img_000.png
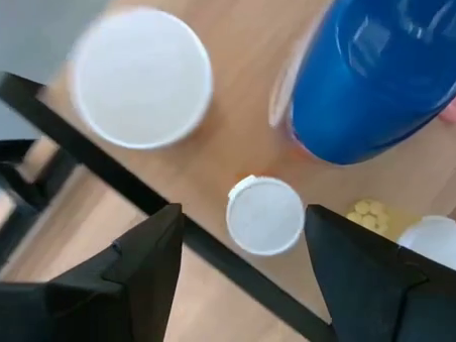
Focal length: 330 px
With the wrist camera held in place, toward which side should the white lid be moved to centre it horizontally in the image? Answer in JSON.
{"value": "right"}
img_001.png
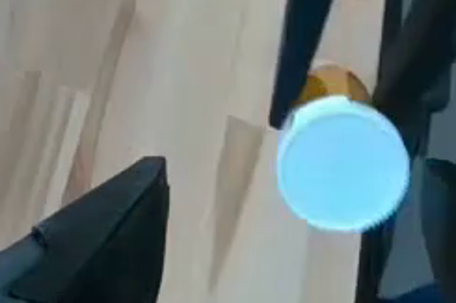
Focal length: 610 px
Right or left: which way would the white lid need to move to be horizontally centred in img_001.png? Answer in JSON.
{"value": "left"}
